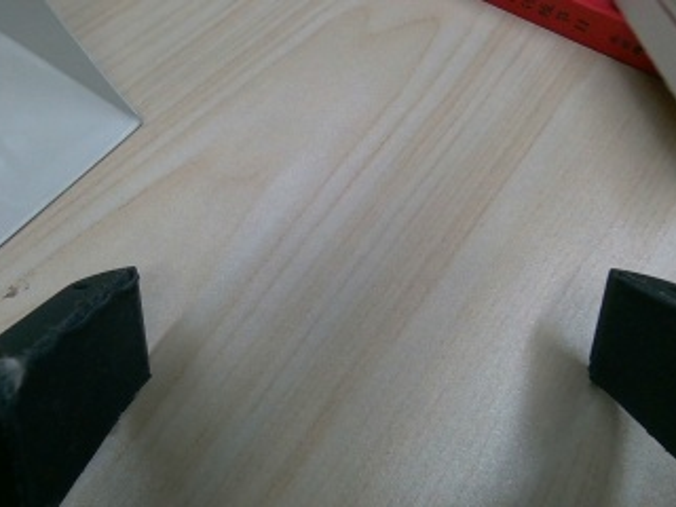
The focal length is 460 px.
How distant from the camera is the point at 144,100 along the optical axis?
0.128 meters

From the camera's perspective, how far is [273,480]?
8.5cm

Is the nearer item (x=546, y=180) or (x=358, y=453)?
(x=358, y=453)

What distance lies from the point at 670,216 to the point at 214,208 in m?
0.113

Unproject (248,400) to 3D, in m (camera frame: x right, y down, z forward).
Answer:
(-0.018, 0.030, 0.092)

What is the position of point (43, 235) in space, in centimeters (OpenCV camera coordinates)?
(-7.1, -0.4, 10.8)

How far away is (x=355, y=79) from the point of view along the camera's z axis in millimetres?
133

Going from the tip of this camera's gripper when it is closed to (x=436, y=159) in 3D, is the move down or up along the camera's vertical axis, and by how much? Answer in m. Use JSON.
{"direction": "up", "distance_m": 0.031}

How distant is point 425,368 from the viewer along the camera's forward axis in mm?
96

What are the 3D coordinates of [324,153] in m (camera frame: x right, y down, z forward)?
(-0.004, -0.026, 0.121)

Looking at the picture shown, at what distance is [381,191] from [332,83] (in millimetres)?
40

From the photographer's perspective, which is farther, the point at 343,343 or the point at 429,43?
the point at 429,43

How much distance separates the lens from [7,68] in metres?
0.131

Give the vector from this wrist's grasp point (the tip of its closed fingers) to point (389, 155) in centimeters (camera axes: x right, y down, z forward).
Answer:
(0.6, -3.2, 0.8)

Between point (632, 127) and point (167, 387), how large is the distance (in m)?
0.136

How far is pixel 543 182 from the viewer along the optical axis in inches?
4.65

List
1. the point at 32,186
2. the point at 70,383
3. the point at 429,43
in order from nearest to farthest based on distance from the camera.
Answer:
the point at 70,383, the point at 32,186, the point at 429,43

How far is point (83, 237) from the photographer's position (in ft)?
0.354

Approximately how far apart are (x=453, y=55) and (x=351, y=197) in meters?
0.061

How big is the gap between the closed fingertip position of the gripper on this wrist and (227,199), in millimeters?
40

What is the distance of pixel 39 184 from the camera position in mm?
114

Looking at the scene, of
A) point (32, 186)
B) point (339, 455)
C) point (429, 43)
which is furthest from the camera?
point (429, 43)

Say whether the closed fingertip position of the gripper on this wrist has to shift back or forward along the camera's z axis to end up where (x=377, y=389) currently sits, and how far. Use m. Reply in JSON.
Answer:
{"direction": "back", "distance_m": 0.019}

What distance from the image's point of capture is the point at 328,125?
125 millimetres

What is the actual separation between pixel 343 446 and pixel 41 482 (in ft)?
0.168

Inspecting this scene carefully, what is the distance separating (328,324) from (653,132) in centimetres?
10.5
